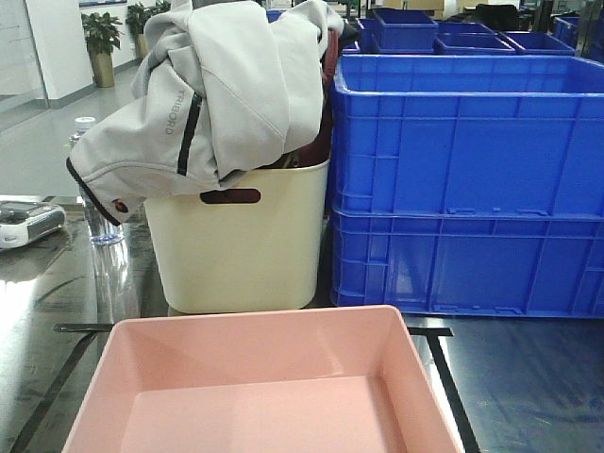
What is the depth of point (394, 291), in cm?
67.3
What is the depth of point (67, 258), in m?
0.84
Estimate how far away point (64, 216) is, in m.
0.93
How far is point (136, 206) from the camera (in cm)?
54.1
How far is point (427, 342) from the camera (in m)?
0.64
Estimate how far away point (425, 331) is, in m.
0.65
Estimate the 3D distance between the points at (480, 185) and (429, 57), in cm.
33.2
